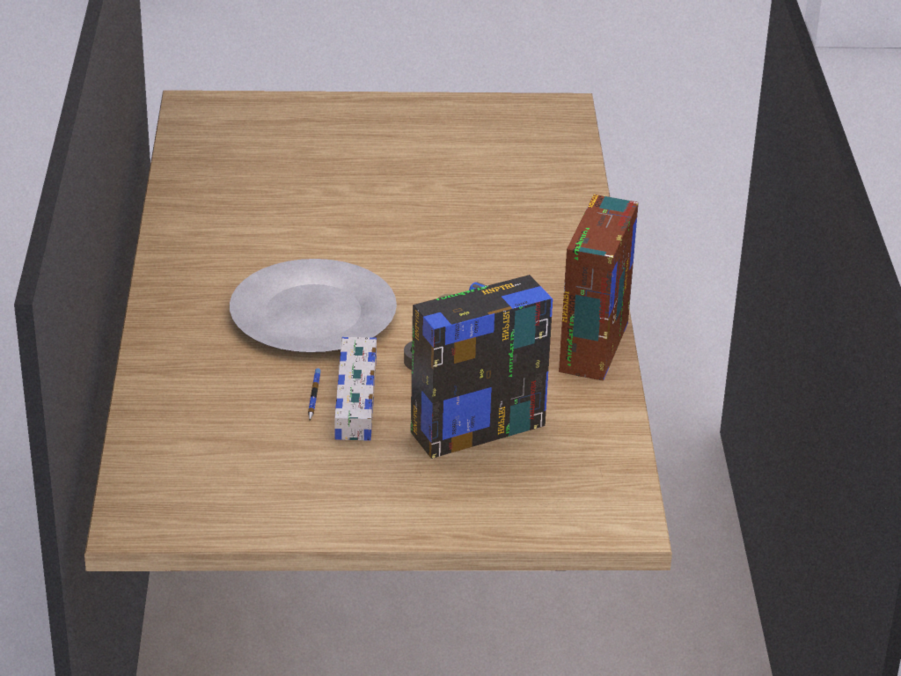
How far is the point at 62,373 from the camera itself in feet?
8.545

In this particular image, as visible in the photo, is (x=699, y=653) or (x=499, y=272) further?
(x=699, y=653)

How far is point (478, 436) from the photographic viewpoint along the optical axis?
2768 mm

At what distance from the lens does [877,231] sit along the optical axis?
282.5 cm

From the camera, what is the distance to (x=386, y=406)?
284.3 cm

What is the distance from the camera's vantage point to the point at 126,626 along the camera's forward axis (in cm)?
329.0

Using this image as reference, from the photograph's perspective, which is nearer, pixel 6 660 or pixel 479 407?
pixel 479 407

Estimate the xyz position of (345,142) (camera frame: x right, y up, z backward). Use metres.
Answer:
(-0.167, 0.310, -3.414)

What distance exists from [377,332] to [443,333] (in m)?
0.323

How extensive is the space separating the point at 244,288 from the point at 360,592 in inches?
30.22

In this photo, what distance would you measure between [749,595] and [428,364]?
3.782ft

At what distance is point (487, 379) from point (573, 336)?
7.87 inches

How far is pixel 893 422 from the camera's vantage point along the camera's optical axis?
2.670 meters

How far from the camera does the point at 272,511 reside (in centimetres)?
265.8

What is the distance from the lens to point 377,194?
3284 mm

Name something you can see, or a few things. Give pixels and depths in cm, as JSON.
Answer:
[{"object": "plate", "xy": [311, 304], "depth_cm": 302.7}]

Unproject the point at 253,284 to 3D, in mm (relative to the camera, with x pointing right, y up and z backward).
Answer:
(-279, 75, -3050)

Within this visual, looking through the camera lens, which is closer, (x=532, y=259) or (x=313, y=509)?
(x=313, y=509)
